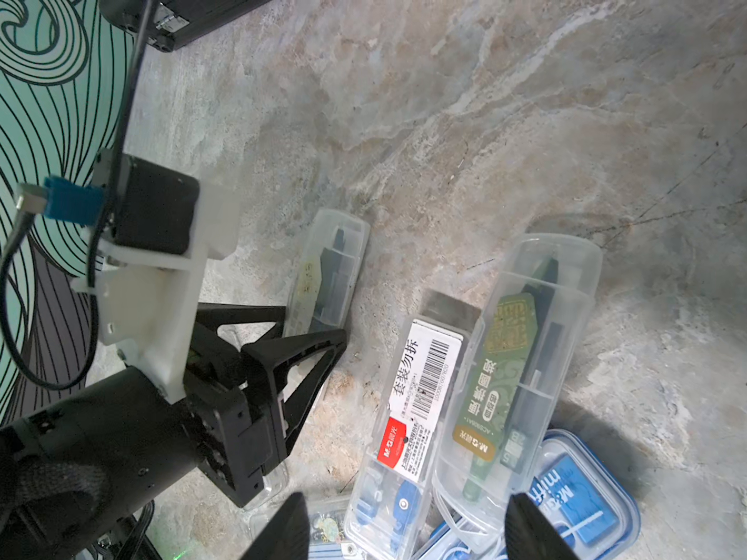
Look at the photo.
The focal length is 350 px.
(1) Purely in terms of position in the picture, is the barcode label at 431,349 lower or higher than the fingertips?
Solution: Higher.
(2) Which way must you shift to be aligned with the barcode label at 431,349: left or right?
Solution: Right.
